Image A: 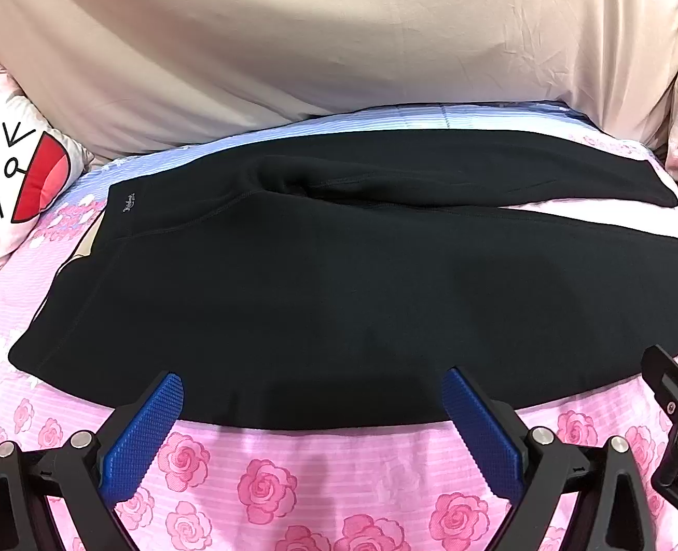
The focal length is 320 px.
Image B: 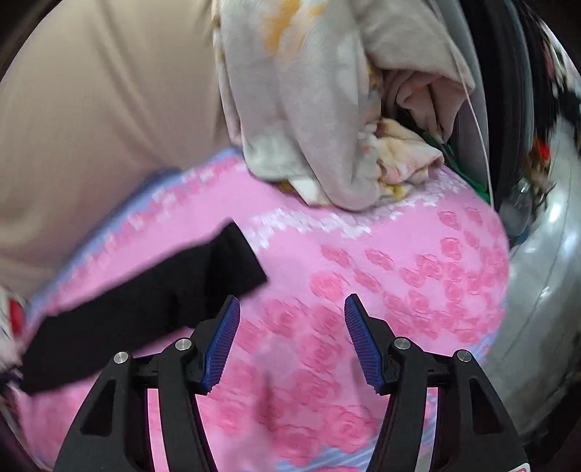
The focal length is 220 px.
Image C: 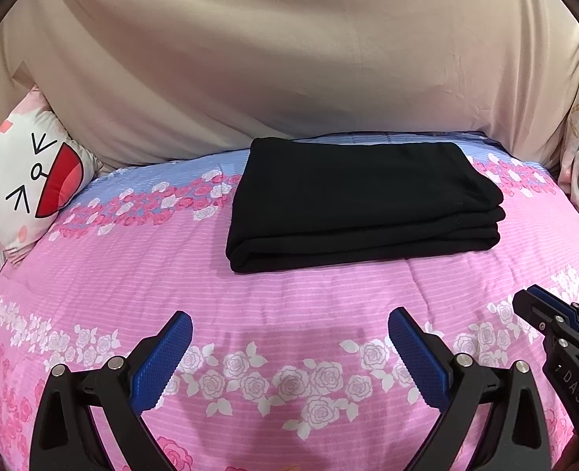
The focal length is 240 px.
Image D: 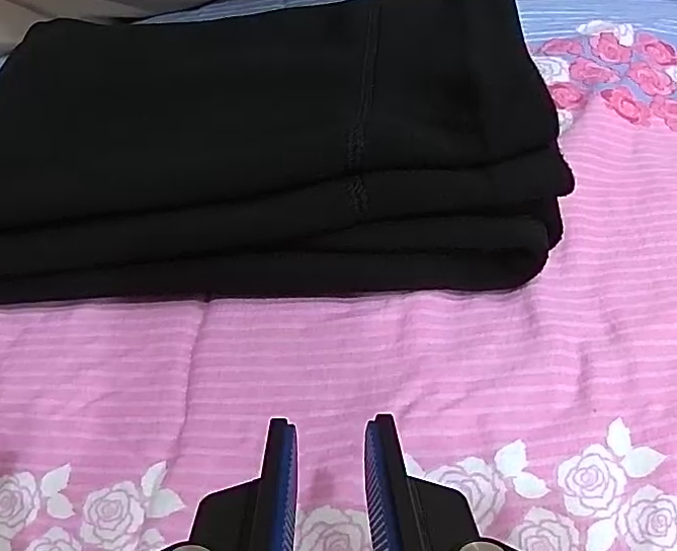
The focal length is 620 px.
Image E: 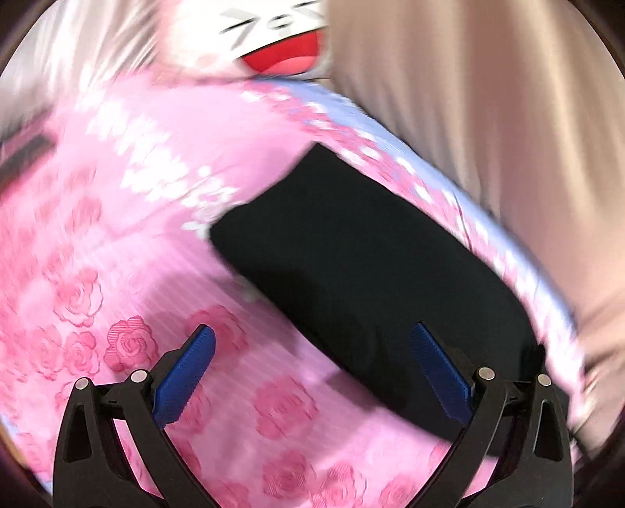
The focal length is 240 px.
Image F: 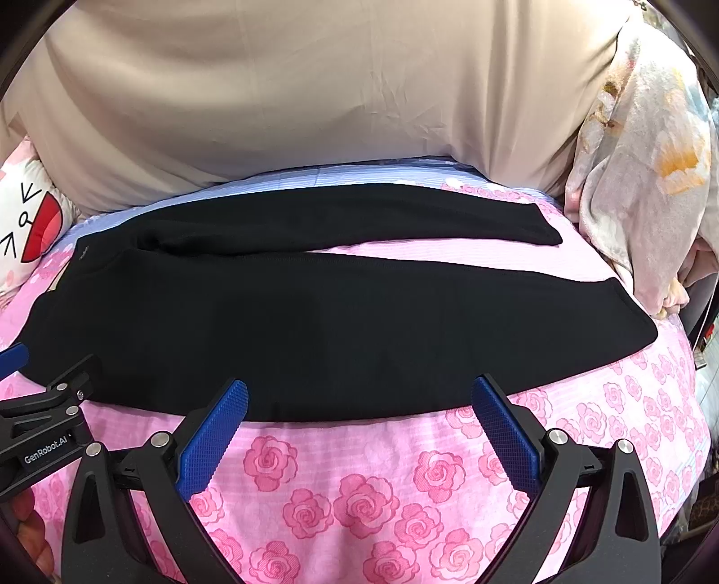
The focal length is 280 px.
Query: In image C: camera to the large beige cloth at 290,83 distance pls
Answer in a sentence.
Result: From where the picture was taken, the large beige cloth at 290,83 is about 30.6cm away.
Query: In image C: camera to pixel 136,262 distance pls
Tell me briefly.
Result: The photo places pixel 136,262 at a depth of 25.5cm.
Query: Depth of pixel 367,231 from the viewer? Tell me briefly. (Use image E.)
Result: Pixel 367,231 is at a depth of 20.1cm.
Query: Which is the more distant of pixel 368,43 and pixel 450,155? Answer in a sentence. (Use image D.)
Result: Out of pixel 368,43 and pixel 450,155, the one further from the camera is pixel 368,43.
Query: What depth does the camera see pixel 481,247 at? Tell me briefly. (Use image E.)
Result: From the lens, pixel 481,247 is about 34.2cm away.
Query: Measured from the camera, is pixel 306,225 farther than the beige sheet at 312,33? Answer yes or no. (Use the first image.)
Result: No.
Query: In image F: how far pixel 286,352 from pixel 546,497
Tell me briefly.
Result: The straight-line distance between pixel 286,352 and pixel 546,497 is 19.3cm.
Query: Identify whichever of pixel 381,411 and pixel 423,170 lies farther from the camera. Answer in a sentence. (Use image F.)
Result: Of the two, pixel 381,411 and pixel 423,170, the farther is pixel 423,170.
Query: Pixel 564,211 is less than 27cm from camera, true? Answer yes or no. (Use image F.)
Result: No.
